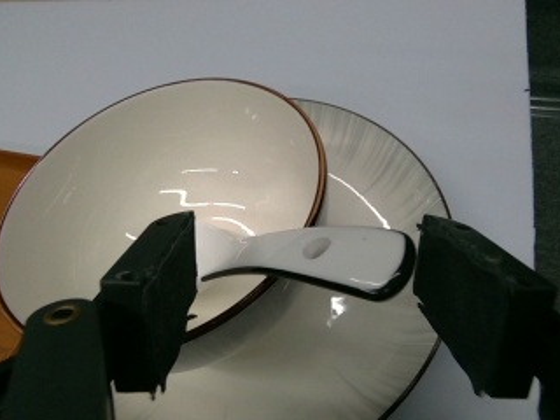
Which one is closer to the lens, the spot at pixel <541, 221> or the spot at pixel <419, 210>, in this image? the spot at pixel <419, 210>
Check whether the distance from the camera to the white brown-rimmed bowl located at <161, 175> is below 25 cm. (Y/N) Y
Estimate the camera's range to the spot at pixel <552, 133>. approximately 112.8 cm
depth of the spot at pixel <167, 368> approximately 7.5 cm
